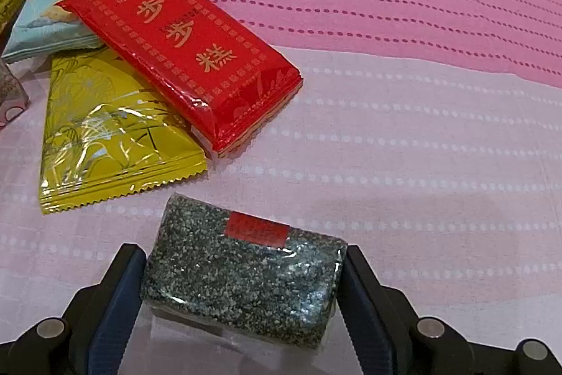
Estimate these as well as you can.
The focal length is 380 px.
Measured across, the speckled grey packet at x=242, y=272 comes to 3.3 centimeters.
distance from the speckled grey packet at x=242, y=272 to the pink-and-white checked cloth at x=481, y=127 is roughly 14.5 centimeters
